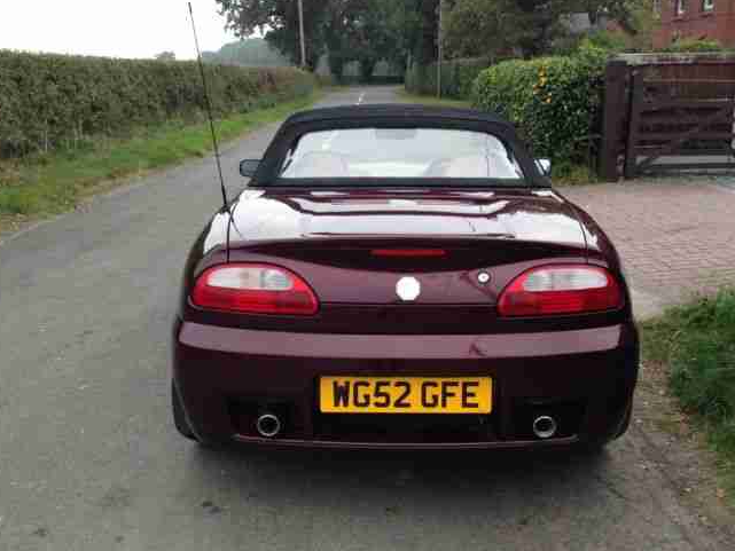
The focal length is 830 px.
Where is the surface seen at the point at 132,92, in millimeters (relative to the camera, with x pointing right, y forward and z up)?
(-5493, 19480, 4287)

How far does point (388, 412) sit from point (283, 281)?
570 millimetres

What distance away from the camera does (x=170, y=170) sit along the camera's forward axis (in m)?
15.6

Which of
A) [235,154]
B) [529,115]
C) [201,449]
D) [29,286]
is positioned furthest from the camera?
[235,154]

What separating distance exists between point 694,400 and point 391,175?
1.81 metres

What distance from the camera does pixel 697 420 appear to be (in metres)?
3.76

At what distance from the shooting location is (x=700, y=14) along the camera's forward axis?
3668 centimetres

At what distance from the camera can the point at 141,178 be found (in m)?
14.3

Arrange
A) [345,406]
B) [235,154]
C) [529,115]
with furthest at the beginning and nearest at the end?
[235,154] → [529,115] → [345,406]

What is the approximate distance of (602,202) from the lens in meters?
10.2

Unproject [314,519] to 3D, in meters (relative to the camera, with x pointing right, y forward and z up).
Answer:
(-0.19, 2.98, -0.88)

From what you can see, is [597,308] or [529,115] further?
[529,115]

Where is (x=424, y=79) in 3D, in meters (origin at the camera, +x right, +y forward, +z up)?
(3.92, 56.64, 13.40)

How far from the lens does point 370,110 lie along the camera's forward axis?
4.42 meters

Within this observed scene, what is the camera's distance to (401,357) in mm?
2729

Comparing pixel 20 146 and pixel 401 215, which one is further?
pixel 20 146

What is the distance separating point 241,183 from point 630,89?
5957 mm

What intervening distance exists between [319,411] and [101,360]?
2.35 metres

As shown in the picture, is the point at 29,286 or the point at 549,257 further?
the point at 29,286

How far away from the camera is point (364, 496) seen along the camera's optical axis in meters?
3.14

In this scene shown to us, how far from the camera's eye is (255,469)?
3382 millimetres

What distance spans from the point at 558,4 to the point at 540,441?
32696mm

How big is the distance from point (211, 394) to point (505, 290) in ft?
3.52
